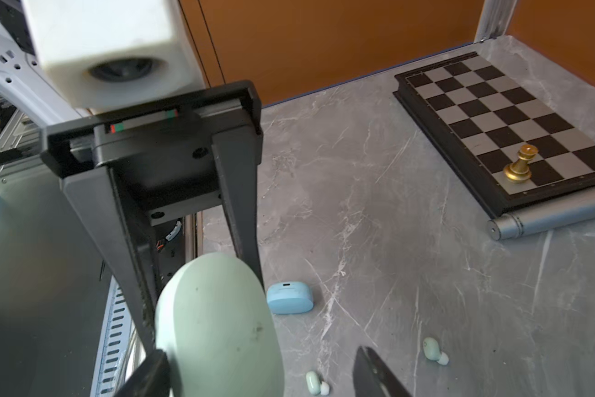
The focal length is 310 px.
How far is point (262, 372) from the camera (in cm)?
8.9
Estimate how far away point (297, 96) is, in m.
0.714
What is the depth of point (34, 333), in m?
0.461
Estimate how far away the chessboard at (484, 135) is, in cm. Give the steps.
Real size ~ 31.6 cm
Edges: (403, 73), (562, 195)
Size in the image = sqrt((562 - 403)**2 + (195 - 73)**2) = 200 px
Distance = focal length * real size / size in the image = 310 * 31.6 / 200 = 49.0 cm
